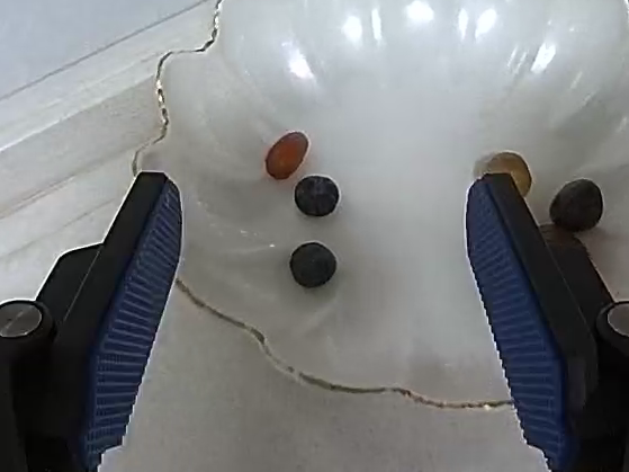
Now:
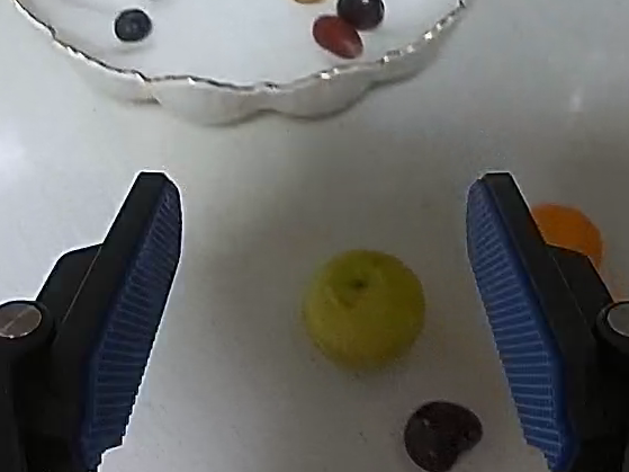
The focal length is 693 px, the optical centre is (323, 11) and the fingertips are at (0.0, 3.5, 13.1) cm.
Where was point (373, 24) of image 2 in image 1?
[590, 225]
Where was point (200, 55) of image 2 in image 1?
[402, 295]
